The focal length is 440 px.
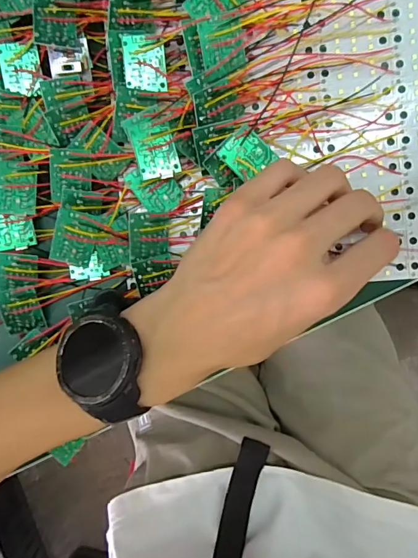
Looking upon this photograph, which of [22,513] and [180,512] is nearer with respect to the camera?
[180,512]

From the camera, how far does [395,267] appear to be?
28.4 cm

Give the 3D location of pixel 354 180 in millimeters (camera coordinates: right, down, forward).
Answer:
(93, -64, 278)

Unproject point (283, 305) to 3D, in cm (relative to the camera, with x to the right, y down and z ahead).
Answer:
(3.5, 1.2, 21.0)

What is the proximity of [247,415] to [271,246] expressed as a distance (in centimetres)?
27.1

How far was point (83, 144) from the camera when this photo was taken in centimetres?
27.1

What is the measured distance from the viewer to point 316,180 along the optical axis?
0.228 metres

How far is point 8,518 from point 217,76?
1162 mm

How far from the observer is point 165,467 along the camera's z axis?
0.444 m

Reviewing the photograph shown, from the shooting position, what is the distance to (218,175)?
0.264m

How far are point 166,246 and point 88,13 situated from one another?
0.162 meters

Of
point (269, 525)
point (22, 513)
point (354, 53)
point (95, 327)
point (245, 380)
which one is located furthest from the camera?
point (22, 513)

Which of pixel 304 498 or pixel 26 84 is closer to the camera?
pixel 26 84

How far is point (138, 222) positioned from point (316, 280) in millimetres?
122

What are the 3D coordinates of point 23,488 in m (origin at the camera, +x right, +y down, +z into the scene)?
(-0.469, 0.522, 1.135)

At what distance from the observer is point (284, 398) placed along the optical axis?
45.7cm

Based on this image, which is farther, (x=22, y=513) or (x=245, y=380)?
(x=22, y=513)

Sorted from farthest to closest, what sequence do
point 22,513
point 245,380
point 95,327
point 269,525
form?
point 22,513 → point 245,380 → point 269,525 → point 95,327

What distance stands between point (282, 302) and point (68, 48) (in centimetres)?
20.4

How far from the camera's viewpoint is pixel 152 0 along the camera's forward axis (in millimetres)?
273

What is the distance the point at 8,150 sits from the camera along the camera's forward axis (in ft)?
0.921

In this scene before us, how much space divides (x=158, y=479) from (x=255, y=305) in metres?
0.303

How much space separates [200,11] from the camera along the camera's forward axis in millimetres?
260
